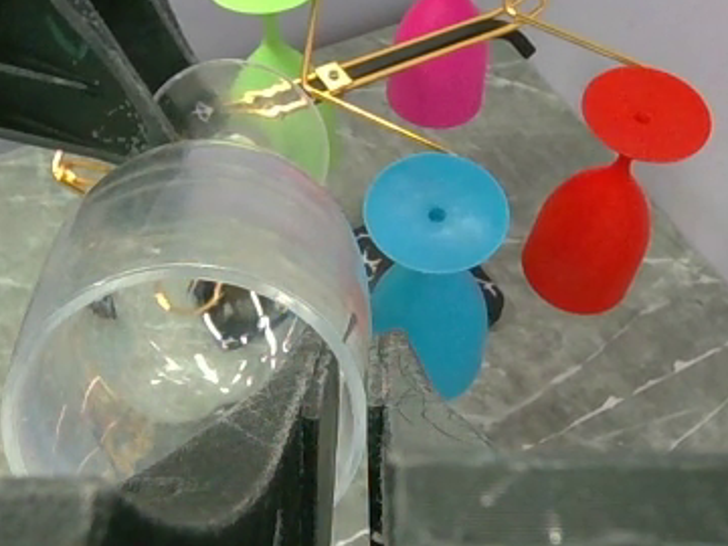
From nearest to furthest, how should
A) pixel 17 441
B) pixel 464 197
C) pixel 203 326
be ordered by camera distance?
pixel 17 441
pixel 203 326
pixel 464 197

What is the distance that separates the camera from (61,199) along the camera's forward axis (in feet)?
2.562

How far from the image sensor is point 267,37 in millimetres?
538

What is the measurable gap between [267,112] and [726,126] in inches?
19.44

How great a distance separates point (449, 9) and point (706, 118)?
0.223 metres

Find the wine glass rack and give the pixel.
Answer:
(427, 47)

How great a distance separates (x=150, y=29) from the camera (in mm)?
292

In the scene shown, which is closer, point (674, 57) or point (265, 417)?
point (265, 417)

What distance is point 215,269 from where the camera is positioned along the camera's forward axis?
0.414 ft

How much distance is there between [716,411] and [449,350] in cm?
29.6

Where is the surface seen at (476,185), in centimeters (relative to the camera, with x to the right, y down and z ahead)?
(5.9, -4.7, 41.7)

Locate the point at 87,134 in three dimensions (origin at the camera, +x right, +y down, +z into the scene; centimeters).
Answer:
(-9.4, -4.8, 27.3)

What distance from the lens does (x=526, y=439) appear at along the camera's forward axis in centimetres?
63.5

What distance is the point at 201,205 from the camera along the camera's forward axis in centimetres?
14.6

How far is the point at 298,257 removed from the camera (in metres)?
0.139

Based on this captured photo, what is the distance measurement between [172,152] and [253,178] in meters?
0.023

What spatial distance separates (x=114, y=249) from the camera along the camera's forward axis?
0.449ft

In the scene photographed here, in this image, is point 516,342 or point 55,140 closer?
point 55,140
